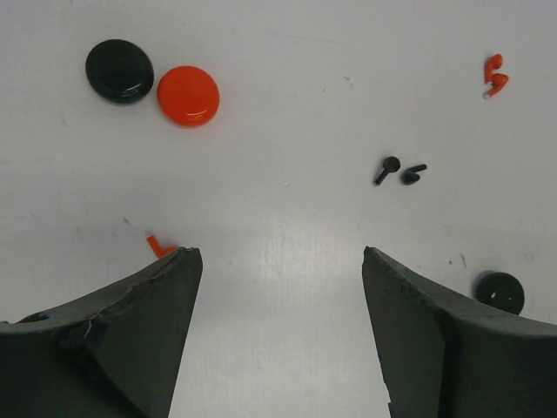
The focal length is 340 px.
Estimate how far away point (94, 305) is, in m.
0.083
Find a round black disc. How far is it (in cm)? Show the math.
Position in the image: (118, 69)
Opposite edges: (98, 93), (141, 50)
Apparent span = √((141 - 98)² + (93 - 50)²) = 61 px
Real span ≈ 4.7 cm
Distance from the camera = focal length × real span / apparent span = 340 × 4.7 / 61 = 26.2 cm
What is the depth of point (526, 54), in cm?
38.4
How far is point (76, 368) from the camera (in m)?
0.063
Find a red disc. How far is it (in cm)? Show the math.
Position in the image: (188, 95)
Opposite edges: (157, 96), (218, 96)
Apparent span = 218 - 157 = 61 px
Real span ≈ 4.7 cm
Distance from the camera = focal length × real span / apparent span = 340 × 4.7 / 61 = 26.2 cm
